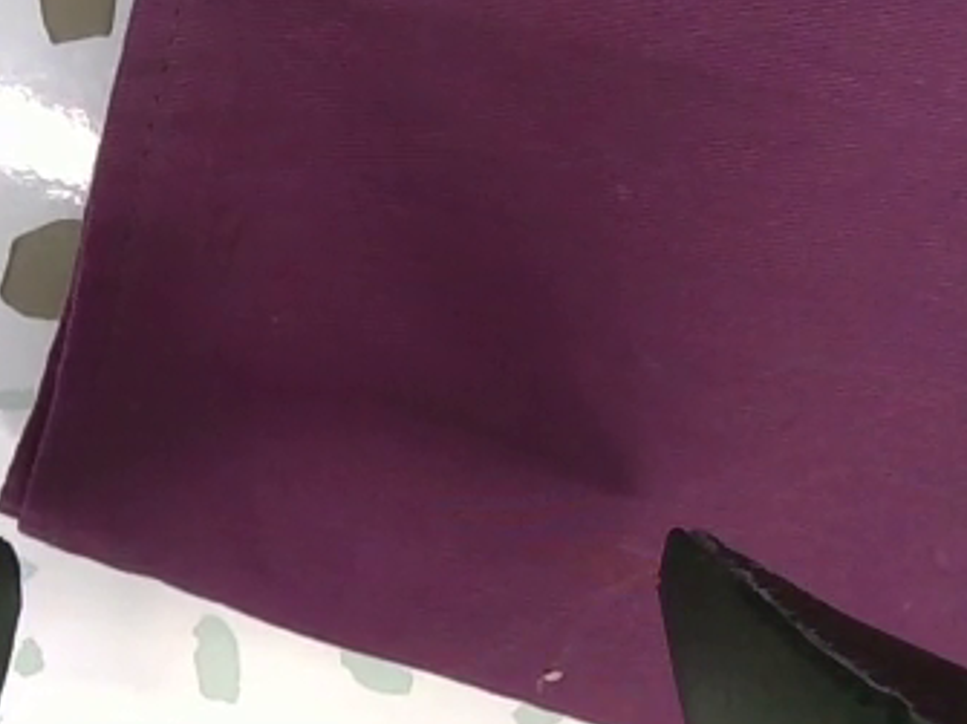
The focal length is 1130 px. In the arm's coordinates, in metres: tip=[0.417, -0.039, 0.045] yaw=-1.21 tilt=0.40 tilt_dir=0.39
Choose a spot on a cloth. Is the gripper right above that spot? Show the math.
Cloth: pixel (714, 93)
Going straight down, the gripper lands at: (348, 446)
Gap right in the image ≈ 0.049 m
Gap up in the image ≈ 0.054 m
Image right, in the arm's axes = (cos(yaw), sin(yaw)) = (cos(-1.21), sin(-1.21)) = (0.353, -0.936)
Image up, in the arm's axes = (-sin(yaw), cos(yaw)) = (0.936, 0.353)
Move = gap right · image right + gap up · image up = 0.049 · (0.353, -0.936) + 0.054 · (0.936, 0.353) = (0.068, -0.027) m
New position = tip + move = (0.417, -0.039) + (0.068, -0.027) = (0.485, -0.066) m
Distance to move = √(0.068² + (-0.027)²) = 0.073 m
Lined up (within 0.02 m)? 0.073 ≥ 0.02, so no
